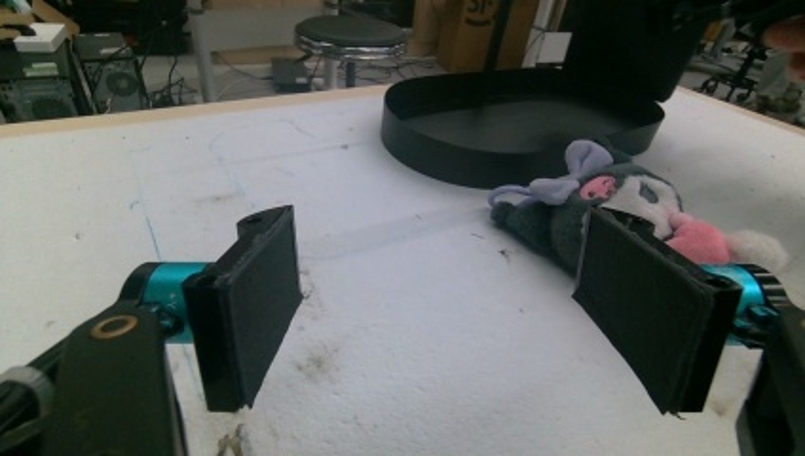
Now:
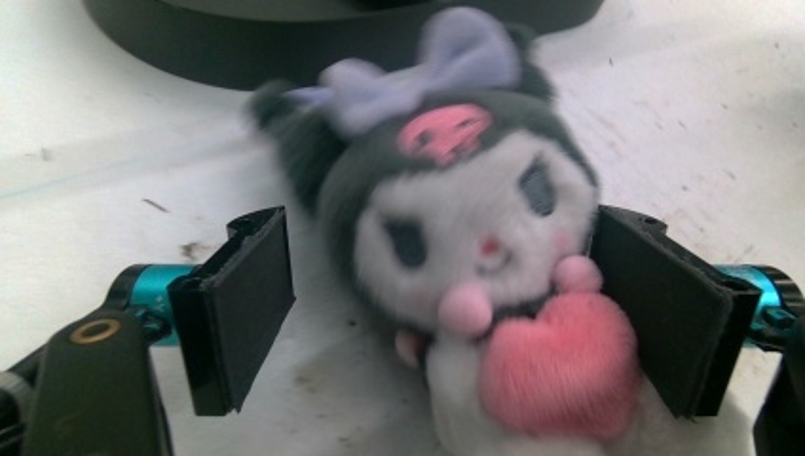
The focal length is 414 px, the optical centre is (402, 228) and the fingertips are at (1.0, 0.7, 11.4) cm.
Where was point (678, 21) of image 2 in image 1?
[702, 148]
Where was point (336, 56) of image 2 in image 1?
[535, 175]
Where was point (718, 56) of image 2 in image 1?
[736, 164]
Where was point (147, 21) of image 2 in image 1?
[428, 153]
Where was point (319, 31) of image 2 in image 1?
[529, 163]
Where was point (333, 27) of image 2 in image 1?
[531, 160]
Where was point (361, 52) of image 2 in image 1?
[544, 173]
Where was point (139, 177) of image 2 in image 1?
[462, 225]
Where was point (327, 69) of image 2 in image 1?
[532, 181]
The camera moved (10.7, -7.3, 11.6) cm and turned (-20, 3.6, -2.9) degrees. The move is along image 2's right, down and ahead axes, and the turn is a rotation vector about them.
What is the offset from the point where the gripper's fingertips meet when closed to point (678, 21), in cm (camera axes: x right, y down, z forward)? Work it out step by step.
In image 1: (702, 148)
Lens distortion: small, but the point shifts too little to triangulate reliably
Depth ≈ 26.4 cm
Right of the camera ≈ 17.8 cm
Down from the camera ≈ -13.3 cm
From the fingertips = (right, down, depth) - fingertips = (17.8, -13.3, 26.4) - (1.0, 0.7, 11.4) = (16.8, -14.0, 15.0) cm
Is that point where the fingertips would close? no
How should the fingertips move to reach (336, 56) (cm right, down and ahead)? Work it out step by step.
In image 1: (535, 175)
Lens distortion: small
With the camera's turn undone = (535, 175) rotated by (20, -3.6, 2.9) degrees = (526, 24)
Parallax in x = 526 - 336 = 190 px
Pixels from centre = 526 - 402 = 124 px
Depth = (focal length · move right - pixels from centre · move ahead) / parallax = (414 · 10.7 - 124 · 11.6) / 190 = (4429.8 - 1438.4) / 190 = 2991.4 / 190 = 15.7 cm
Right of the camera = (x - centre x) · depth / focal length = (336 - 402) · 15.7 / 414 = -2.5 cm
Down from the camera = (y - centre y) · depth / focal length = (56 - 228) · 15.7 / 414 = -6.5 cm
From the fingertips = (right, down, depth) - fingertips = (-2.5, -6.5, 15.7) - (1.0, 0.7, 11.4) = (-3.5, -7.2, 4.3) cm
Is that point where the fingertips would close? no
